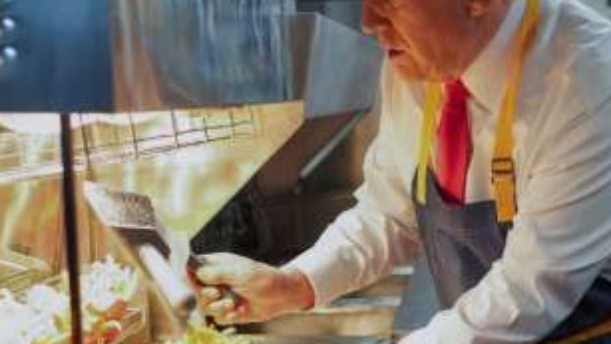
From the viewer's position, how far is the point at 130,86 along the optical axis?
909 millimetres

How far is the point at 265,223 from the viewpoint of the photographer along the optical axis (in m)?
2.96

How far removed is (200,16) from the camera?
1109mm

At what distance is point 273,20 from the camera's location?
59.1 inches

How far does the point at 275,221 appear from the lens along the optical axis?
3.02 meters

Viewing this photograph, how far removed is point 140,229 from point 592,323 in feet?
2.42

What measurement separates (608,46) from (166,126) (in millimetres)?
724

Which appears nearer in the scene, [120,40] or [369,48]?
[120,40]

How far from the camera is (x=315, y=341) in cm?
228

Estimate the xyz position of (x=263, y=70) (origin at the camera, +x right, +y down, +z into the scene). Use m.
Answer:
(-0.05, -0.14, 1.43)

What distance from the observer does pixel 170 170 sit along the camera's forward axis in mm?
1875

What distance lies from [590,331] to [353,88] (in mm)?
891

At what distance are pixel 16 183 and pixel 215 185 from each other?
0.61 metres

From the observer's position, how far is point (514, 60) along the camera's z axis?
162 centimetres

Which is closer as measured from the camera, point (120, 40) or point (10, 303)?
point (120, 40)

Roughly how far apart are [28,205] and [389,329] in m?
1.25

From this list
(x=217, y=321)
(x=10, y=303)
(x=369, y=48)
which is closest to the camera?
(x=10, y=303)

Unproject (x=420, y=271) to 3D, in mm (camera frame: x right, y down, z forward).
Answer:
(367, 316, 3263)

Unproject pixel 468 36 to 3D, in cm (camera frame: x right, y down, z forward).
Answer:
(25, -21, 160)

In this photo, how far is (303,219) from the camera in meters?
3.16

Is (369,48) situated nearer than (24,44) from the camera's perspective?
No

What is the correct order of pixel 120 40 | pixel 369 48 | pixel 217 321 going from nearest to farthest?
pixel 120 40, pixel 217 321, pixel 369 48

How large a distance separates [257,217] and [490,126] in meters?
1.35
